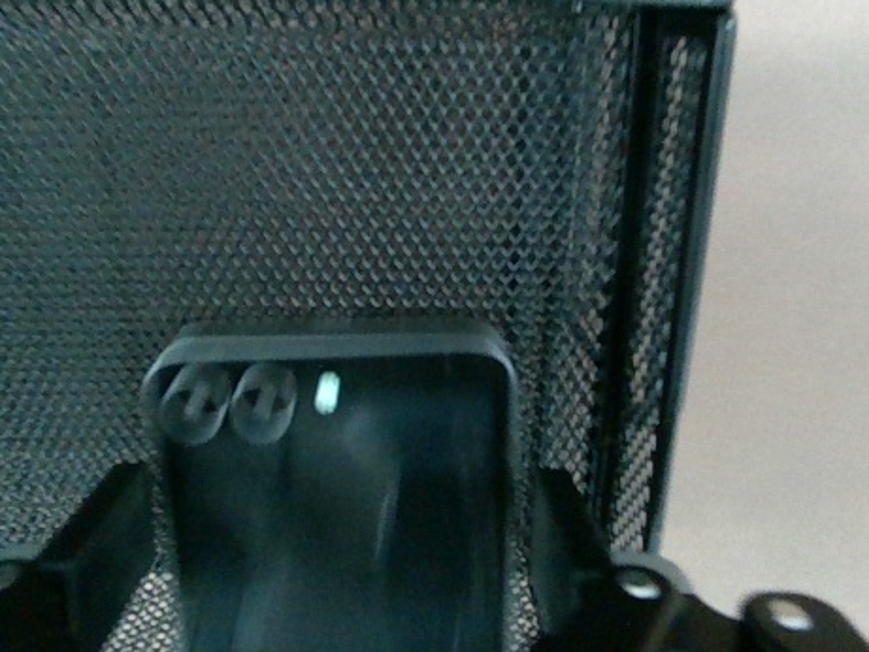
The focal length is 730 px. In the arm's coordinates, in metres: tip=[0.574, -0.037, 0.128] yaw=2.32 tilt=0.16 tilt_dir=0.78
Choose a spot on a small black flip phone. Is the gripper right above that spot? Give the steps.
Small black flip phone: pixel (338, 509)
Where the gripper would land: (349, 492)
Error right in the picture ≈ -0.001 m
Error up in the picture ≈ 0.011 m (as if seen from straight overhead; perspective puts the point's pixel below the landing spot)
Picture right, in the arm's axes = (cos(yaw), sin(yaw)) = (cos(2.32), sin(2.32)) = (-0.681, 0.732)
Picture up, in the arm's axes = (-sin(yaw), cos(yaw)) = (-0.732, -0.681)
Move = error right * picture right + error up * picture up = -0.001 * (-0.681, 0.732) + 0.011 * (-0.732, -0.681) = (-0.007, -0.008) m
Target = tip + move = (0.574, -0.037) + (-0.007, -0.008) = (0.567, -0.045) m
Distance to move = sqrt((-0.007)^2 + (-0.008)^2) = 0.011 m
Lined up (within 0.02 m)? 0.011 < 0.02, so yes
